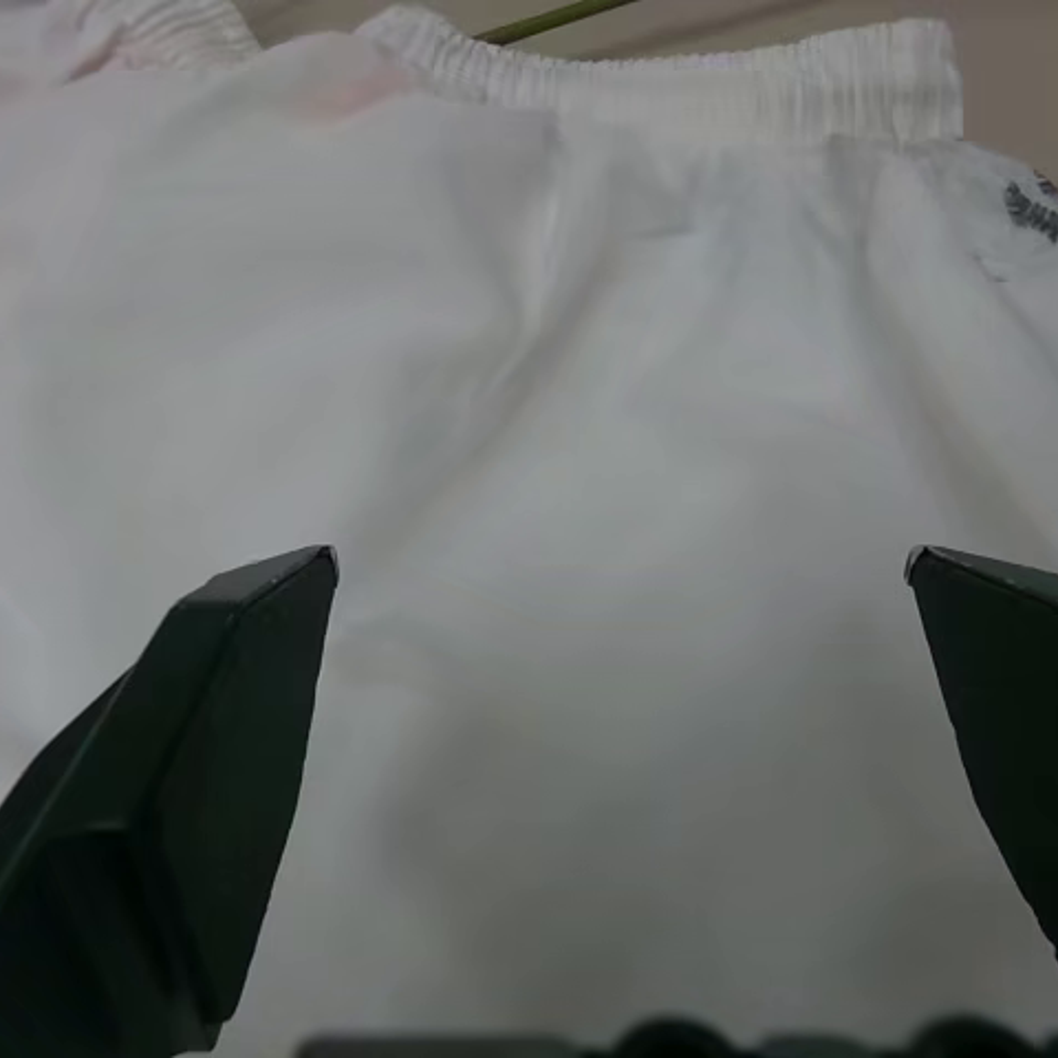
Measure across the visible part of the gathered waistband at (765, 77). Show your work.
True size ≈ 12.7 cm
Opposite edges: (421, 69), (960, 83)
Size in the image = √((960 − 421)² + (83 − 69)²) = 539 px
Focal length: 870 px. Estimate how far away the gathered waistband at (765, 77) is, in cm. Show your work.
Distance = focal length × true size ÷ size in the image = 870 × 12.7 ÷ 539 = 20.5 cm
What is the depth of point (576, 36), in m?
0.241
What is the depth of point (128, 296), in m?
0.169
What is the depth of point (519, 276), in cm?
17.6
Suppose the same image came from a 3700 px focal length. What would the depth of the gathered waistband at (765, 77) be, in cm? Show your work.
Distance = focal length × true size ÷ size in the image = 3700 × 12.7 ÷ 539 = 87.2 cm
